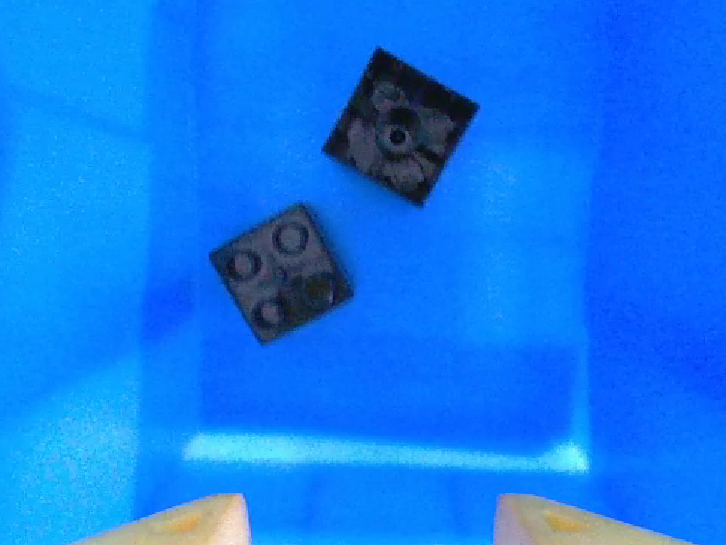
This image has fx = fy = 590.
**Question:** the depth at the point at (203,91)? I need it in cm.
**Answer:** 18.6 cm

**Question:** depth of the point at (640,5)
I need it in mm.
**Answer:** 172 mm

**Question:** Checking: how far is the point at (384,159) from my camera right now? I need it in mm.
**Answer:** 169 mm

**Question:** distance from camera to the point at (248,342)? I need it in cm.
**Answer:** 19.3 cm

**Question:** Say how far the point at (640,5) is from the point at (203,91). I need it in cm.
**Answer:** 13.2 cm

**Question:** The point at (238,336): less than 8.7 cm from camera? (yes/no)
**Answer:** no

